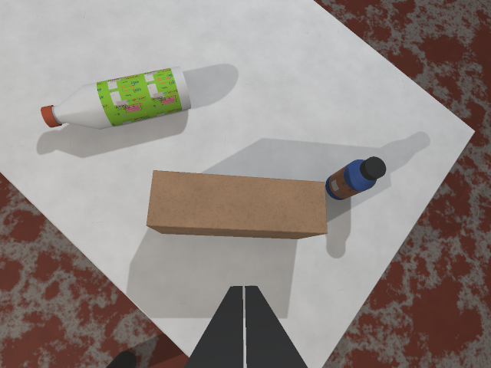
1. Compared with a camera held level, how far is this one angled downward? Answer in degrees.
73
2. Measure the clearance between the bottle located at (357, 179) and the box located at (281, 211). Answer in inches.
2.2
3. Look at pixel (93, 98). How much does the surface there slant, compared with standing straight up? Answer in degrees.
77
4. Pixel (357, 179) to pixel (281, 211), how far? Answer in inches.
5.2
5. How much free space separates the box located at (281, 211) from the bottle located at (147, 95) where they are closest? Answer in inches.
4.6
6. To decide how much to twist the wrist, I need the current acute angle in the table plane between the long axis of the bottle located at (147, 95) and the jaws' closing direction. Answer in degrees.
18
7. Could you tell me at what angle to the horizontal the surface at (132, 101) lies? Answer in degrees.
39
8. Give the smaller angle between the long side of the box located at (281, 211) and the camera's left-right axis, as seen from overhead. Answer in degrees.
2
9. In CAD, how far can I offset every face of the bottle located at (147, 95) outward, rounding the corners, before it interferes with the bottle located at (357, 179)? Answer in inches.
10.0
